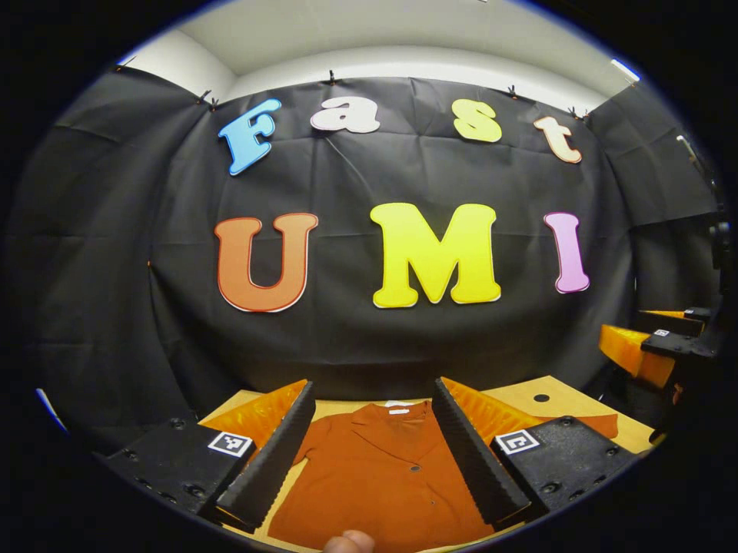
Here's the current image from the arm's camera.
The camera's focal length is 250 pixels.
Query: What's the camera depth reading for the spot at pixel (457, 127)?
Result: 62.3 centimetres
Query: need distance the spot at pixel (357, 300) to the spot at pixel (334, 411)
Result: 37.0 centimetres
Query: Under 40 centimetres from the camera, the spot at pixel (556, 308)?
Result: nope
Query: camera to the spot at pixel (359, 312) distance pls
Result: 59.2 centimetres
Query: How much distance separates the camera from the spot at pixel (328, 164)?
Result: 63.0 centimetres
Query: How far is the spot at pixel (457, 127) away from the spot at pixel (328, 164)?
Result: 43.9 centimetres
